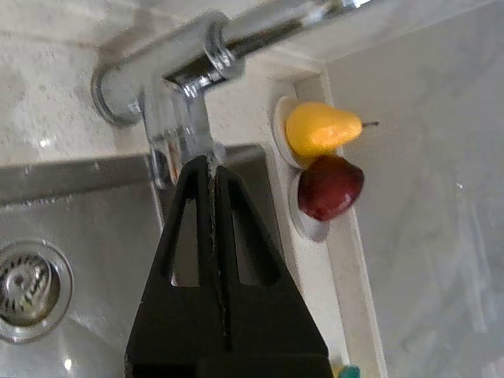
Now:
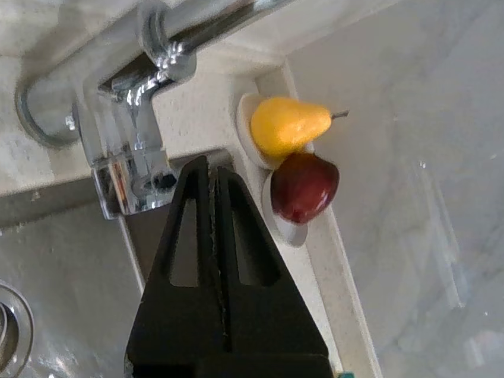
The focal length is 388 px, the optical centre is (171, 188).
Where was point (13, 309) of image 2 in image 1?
[57, 268]
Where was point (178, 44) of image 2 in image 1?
[231, 51]
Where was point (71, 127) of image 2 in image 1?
[134, 111]
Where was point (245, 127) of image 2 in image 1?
[280, 127]
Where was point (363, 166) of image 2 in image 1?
[389, 174]
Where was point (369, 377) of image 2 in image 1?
[374, 373]
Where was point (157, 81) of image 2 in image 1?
[211, 79]
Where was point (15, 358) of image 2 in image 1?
[55, 311]
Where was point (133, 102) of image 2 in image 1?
[190, 94]
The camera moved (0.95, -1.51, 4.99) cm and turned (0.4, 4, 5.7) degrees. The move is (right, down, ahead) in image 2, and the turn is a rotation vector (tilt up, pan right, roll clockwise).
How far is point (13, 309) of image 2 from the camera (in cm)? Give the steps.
Match in image 1: (57, 268)
Lens distortion: small
Corrected for the turn = (57, 268) rotated by (-0.4, -4, -5.7) degrees = (36, 285)
Parallax in y = 285 - 309 = -24 px
Pixels from centre = 285 - 188 = 97 px
Depth = (focal length × move down - pixels from centre × move ahead) / parallax = (388 × (-1.51) - 97 × 4.99) / (-24) = (-585.88 - 484.03) / (-24) = -1069.91 / (-24) = 44.6 cm
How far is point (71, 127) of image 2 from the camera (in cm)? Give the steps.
Match in image 1: (134, 111)
Lens distortion: small
Corrected for the turn = (134, 111) rotated by (-0.4, -4, -5.7) degrees = (99, 119)
Parallax in x = 99 - 71 = 28 px
Pixels from centre = 99 - 171 = -72 px
Depth = (focal length × move right - pixels from centre × move ahead) / parallax = (388 × 0.95 - (-72) × 4.99) / 28 = (368.6 - (-359.28)) / 28 = 727.88 / 28 = 26.0 cm
